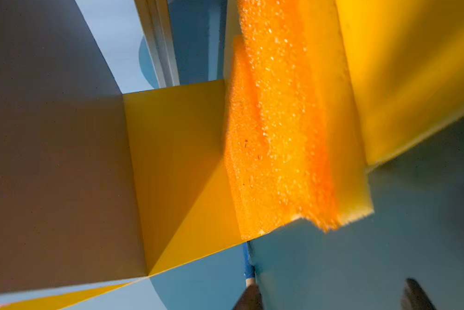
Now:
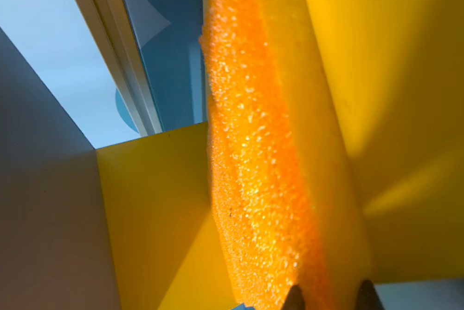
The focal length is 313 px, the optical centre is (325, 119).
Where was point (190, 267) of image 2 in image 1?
[202, 205]
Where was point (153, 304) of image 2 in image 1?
[169, 232]
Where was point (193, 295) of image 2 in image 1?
[203, 229]
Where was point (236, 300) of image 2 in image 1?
[241, 235]
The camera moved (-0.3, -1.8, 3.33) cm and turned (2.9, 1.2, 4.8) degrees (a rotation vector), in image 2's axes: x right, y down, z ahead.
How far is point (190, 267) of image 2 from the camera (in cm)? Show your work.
Same point in image 1: (202, 205)
Lens distortion: small, but non-square pixels can throw off triangulation
Depth ≈ 31.9 cm
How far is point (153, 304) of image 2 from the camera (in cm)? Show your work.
Same point in image 1: (169, 232)
Lens distortion: small, but non-square pixels can throw off triangulation
Depth ≈ 29.9 cm
